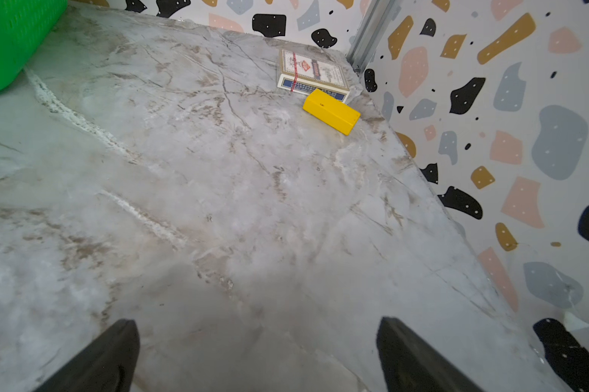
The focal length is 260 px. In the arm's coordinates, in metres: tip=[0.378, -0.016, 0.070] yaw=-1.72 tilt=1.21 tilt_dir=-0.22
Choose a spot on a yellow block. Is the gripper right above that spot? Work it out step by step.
Yellow block: pixel (330, 112)
Going straight down, the gripper lands at: (239, 362)
Offset right in the image ≈ 0.083 m
Offset up in the image ≈ 0.216 m
Image right, in the arm's axes = (cos(yaw), sin(yaw)) = (cos(-1.72), sin(-1.72)) = (-0.149, -0.989)
Image up, in the arm's axes = (-sin(yaw), cos(yaw)) = (0.989, -0.149)
Move = offset right · image right + offset up · image up = 0.083 · (-0.149, -0.989) + 0.216 · (0.989, -0.149) = (0.201, -0.114) m
Target = tip + move = (0.378, -0.016) + (0.201, -0.114) = (0.579, -0.130) m
Length of the move = √(0.201² + (-0.114)²) = 0.231 m
Lined up (within 0.02 m)? 0.231 ≥ 0.02, so no
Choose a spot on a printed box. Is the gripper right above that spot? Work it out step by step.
Printed box: pixel (312, 73)
Going straight down, the gripper lands at: (239, 362)
Offset right in the image ≈ 0.068 m
Offset up in the image ≈ 0.277 m
Image right, in the arm's axes = (cos(yaw), sin(yaw)) = (cos(-1.72), sin(-1.72)) = (-0.149, -0.989)
Image up, in the arm's axes = (-sin(yaw), cos(yaw)) = (0.989, -0.149)
Move = offset right · image right + offset up · image up = 0.068 · (-0.149, -0.989) + 0.277 · (0.989, -0.149) = (0.264, -0.109) m
Target = tip + move = (0.378, -0.016) + (0.264, -0.109) = (0.642, -0.125) m
Length of the move = √(0.264² + (-0.109)²) = 0.286 m
Lined up (within 0.02 m)? 0.286 ≥ 0.02, so no
